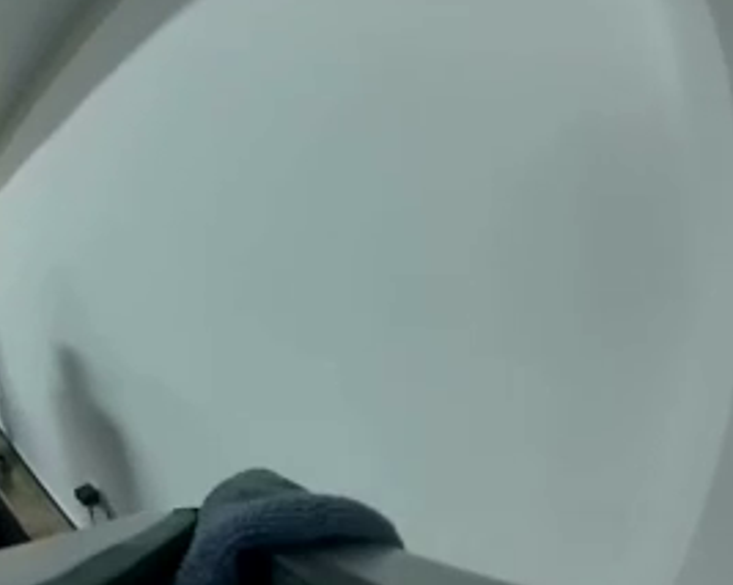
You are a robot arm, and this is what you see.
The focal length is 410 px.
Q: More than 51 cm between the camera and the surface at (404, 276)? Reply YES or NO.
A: NO
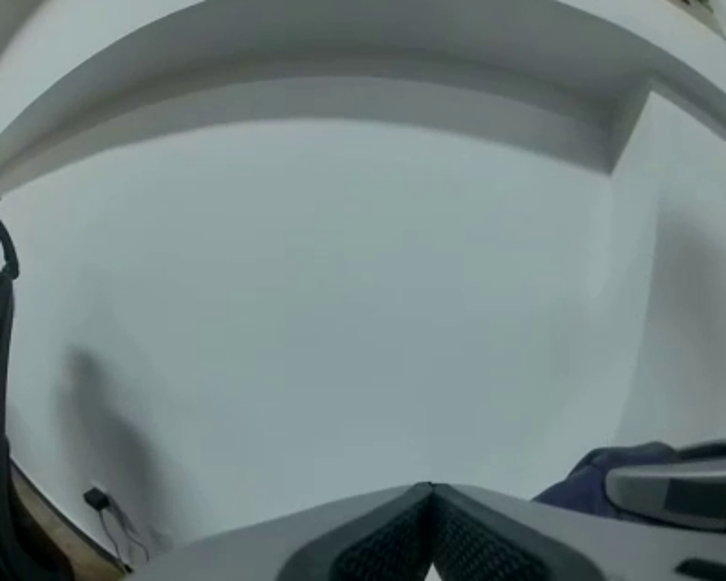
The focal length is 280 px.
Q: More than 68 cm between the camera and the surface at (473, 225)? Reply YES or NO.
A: NO
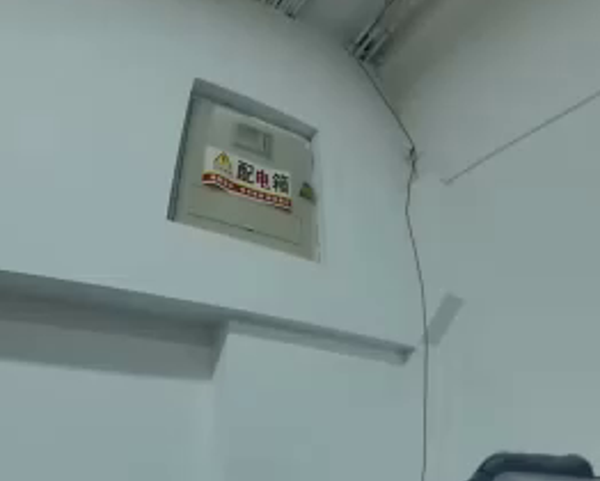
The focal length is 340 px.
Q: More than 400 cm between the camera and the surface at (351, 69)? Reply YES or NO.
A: NO
